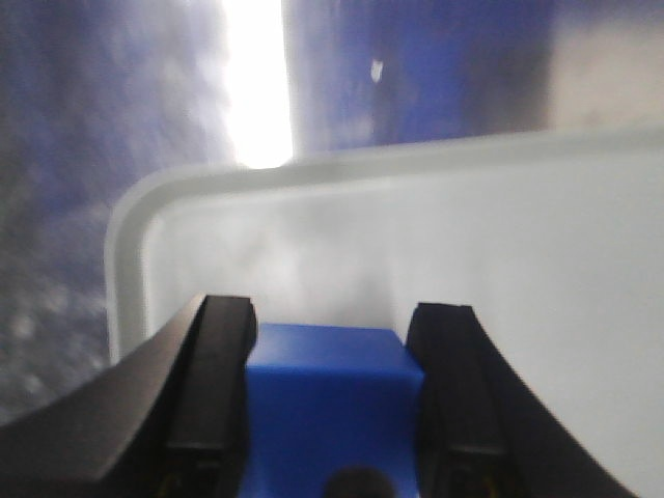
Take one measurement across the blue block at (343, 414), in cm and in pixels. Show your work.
Real span ≈ 3.0 cm
Edge pixels: (248, 410), (415, 417)
Apparent span = sqrt((415 - 248)^2 + (417 - 410)^2) = 167 px
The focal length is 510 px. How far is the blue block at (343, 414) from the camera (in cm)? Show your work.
Depth = focal length * real span / apparent span = 510 * 3.0 / 167 = 9.2 cm
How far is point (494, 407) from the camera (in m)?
0.082
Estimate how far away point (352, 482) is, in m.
0.095
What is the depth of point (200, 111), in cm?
23.4
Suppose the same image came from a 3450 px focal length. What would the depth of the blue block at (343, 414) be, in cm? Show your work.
Depth = focal length * real span / apparent span = 3450 * 3.0 / 167 = 62.0 cm
